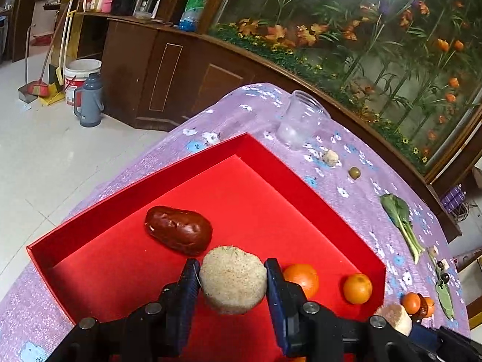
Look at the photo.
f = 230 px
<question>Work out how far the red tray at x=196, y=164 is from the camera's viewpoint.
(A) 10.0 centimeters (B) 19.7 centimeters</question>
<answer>(B) 19.7 centimeters</answer>
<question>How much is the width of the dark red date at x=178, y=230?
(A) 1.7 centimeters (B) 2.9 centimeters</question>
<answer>(B) 2.9 centimeters</answer>
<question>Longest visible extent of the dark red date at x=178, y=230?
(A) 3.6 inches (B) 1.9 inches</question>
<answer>(B) 1.9 inches</answer>
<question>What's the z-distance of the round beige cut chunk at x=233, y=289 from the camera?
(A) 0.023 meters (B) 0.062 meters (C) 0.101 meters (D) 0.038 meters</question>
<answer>(C) 0.101 meters</answer>
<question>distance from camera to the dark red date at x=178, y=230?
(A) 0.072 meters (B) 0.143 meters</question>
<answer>(B) 0.143 meters</answer>
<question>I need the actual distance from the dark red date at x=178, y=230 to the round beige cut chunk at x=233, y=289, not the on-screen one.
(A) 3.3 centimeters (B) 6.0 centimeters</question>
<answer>(B) 6.0 centimeters</answer>
